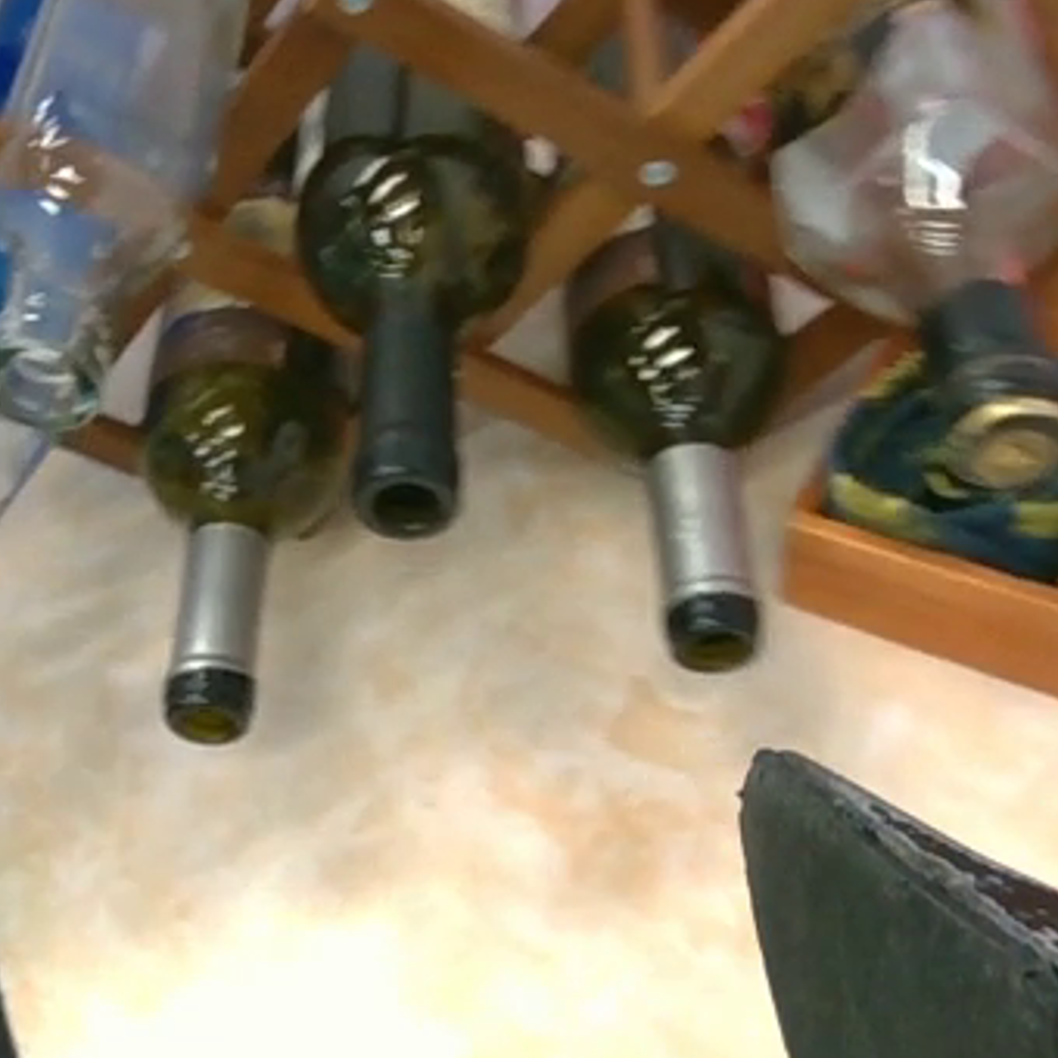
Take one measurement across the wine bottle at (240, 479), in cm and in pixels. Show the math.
Physical size ≈ 14.9 cm
Opposite edges: (213, 745), (258, 312)
Size in the image = √((258 - 213)² + (745 - 312)²) = 435 px
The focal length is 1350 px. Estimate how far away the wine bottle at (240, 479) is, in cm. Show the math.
Depth = focal length × physical size / size in the image = 1350 × 14.9 / 435 = 46.2 cm
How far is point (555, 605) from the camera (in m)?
0.51
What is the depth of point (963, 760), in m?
0.44
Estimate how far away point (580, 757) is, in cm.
46.7
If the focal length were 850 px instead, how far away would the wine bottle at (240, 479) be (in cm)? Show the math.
Depth = focal length × physical size / size in the image = 850 × 14.9 / 435 = 29.1 cm
